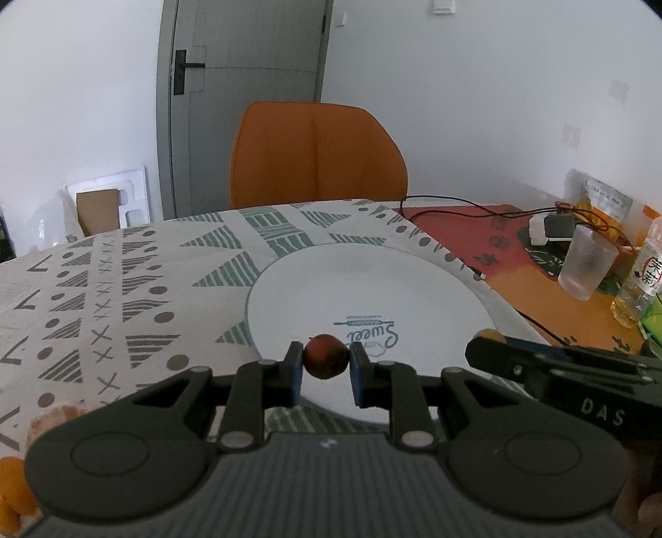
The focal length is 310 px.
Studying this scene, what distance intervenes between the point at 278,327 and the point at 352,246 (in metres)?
0.128

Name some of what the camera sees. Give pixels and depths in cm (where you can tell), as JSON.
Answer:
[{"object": "bottle", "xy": [639, 282]}, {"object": "tablecloth", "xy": [124, 290], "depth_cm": 26.5}, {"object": "chair", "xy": [317, 155], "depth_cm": 73.9}, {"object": "frosted cup", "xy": [586, 265], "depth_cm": 36.3}, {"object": "red-and-orange mat", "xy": [517, 273], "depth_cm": 41.0}, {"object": "white plate", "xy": [331, 290], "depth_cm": 29.2}]

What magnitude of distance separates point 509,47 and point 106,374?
1.102 m

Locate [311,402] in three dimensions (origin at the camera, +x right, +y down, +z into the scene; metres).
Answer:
(-0.009, 0.071, 0.164)

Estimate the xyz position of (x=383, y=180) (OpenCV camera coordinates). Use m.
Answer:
(0.145, -0.253, 0.773)

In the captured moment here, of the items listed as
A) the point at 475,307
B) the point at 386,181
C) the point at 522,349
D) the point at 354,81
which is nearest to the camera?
the point at 522,349

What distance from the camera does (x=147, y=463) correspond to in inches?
1.78

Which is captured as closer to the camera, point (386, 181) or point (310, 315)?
point (310, 315)

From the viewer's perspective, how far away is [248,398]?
0.255 feet

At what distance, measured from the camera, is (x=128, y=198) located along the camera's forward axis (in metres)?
1.297

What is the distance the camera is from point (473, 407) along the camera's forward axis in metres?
0.069

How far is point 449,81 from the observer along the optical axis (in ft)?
2.724

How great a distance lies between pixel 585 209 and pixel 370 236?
497 millimetres

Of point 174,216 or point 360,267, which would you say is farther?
point 174,216

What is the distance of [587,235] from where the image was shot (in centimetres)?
35.1

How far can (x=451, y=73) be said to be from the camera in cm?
81.1

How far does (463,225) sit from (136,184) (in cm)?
148.9

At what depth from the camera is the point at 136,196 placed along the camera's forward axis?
131.7 cm
